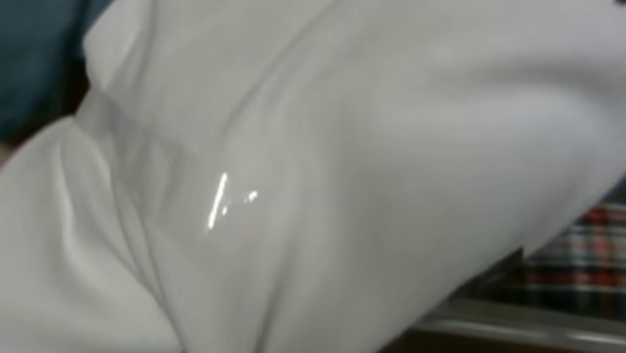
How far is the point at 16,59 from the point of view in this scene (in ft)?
1.060

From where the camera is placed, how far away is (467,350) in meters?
0.369

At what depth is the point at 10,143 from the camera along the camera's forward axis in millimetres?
324

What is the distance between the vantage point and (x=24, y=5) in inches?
13.11

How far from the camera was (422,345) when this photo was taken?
36.4 centimetres

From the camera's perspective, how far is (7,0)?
33.2cm

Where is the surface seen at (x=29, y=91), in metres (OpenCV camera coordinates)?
(-0.186, -0.056, 0.319)

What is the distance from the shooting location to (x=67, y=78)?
33.0 cm

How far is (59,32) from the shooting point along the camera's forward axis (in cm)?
32.9

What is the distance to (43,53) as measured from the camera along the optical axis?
0.325m
